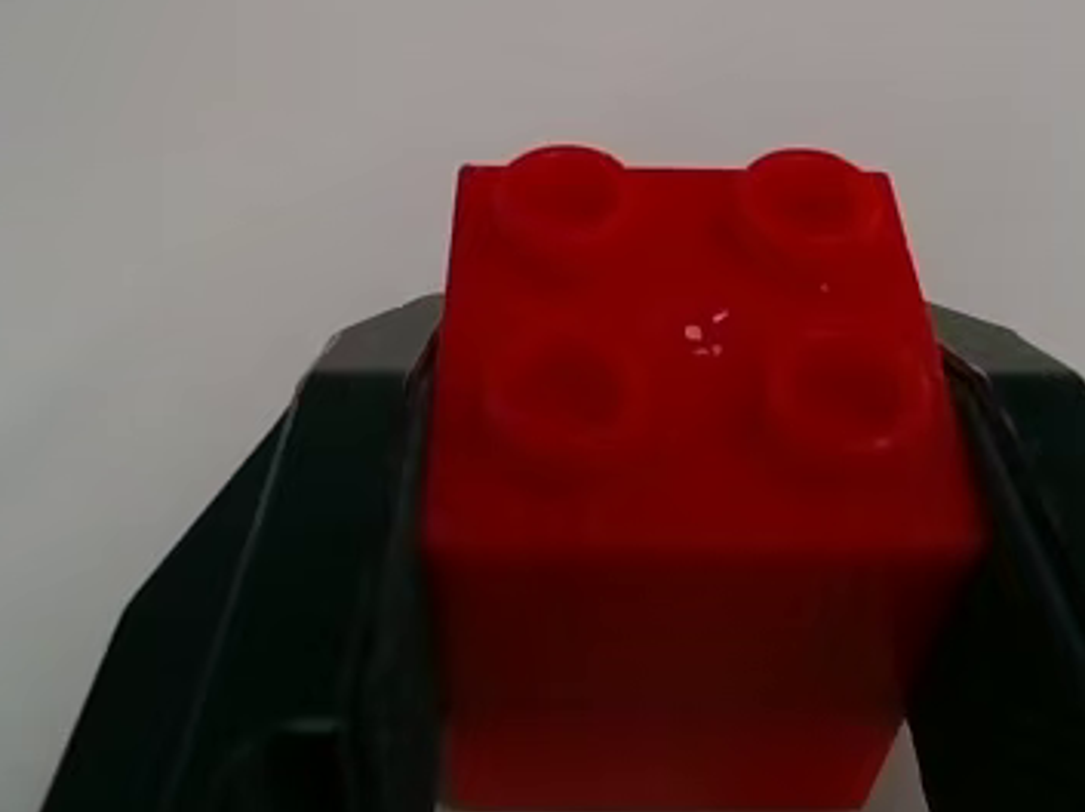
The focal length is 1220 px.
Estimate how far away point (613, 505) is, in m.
0.07
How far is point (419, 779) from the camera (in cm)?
6.8
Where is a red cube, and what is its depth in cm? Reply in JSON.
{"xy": [705, 521], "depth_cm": 6.6}
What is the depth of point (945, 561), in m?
0.07
